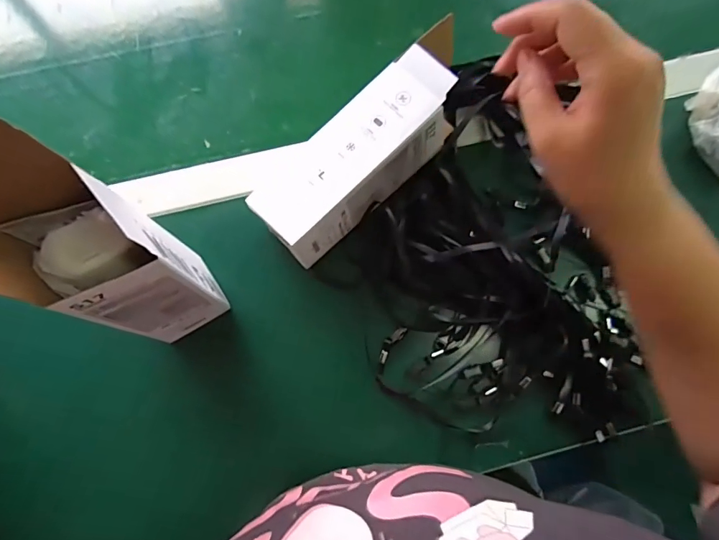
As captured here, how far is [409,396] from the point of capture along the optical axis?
0.38 m

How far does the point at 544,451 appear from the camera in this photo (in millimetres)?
375

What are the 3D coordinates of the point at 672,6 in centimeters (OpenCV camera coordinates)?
(34.6, -29.0, 48.6)

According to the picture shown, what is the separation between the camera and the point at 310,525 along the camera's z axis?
219 millimetres

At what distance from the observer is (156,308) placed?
290 millimetres

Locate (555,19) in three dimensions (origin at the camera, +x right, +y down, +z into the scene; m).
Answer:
(0.102, -0.131, 0.228)

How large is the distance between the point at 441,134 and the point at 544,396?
25.9cm

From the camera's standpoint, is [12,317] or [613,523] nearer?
[613,523]

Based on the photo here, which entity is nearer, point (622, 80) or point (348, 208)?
point (622, 80)

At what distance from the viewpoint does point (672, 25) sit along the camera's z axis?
0.47 m

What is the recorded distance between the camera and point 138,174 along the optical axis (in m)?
0.42

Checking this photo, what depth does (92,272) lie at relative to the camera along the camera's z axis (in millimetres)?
231

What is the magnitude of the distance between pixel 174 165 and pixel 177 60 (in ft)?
0.37

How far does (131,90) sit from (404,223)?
0.31m

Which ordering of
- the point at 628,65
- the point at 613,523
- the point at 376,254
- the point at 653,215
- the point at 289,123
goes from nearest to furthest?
1. the point at 613,523
2. the point at 628,65
3. the point at 653,215
4. the point at 376,254
5. the point at 289,123

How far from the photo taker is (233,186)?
0.39 meters

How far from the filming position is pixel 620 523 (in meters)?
0.18

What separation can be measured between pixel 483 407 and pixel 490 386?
19mm

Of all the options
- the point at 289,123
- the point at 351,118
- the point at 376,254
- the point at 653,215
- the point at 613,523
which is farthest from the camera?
the point at 289,123

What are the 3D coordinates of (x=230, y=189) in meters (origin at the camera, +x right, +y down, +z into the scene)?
(-0.118, -0.073, 0.392)

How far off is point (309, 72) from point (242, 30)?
88 millimetres

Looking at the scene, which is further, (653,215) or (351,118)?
(351,118)

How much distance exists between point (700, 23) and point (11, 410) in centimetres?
81.7
